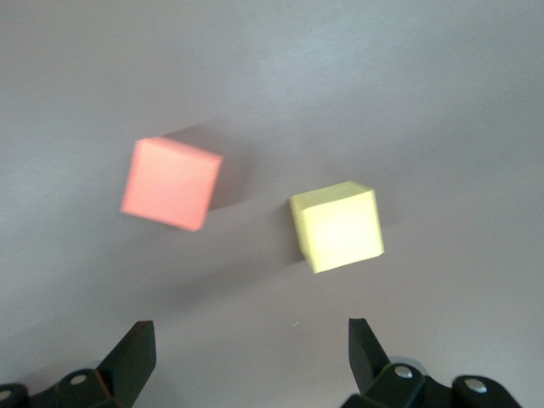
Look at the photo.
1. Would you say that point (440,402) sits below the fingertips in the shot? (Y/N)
Y.
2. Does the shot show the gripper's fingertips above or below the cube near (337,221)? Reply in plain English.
In the shot, the gripper's fingertips are below the cube near (337,221).
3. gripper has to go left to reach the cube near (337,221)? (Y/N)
N
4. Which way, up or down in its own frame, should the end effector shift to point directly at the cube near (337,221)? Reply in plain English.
To aim directly at the cube near (337,221), the end effector must shift, in its own frame, up.
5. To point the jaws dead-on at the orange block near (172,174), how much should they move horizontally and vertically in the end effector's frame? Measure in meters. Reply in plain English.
The sideways and vertical offset from the gripper's axis to the orange block near (172,174) is 0.069 meters left and 0.072 meters up.
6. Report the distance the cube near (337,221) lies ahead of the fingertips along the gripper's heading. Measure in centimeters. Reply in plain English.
For the fingertips to be even with the cube near (337,221), the arm must advance 12.6 centimeters.
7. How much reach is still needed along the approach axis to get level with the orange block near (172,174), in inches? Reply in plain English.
Measured along the approach axis, the fingertips are short of the orange block near (172,174) by 4.4 inches.
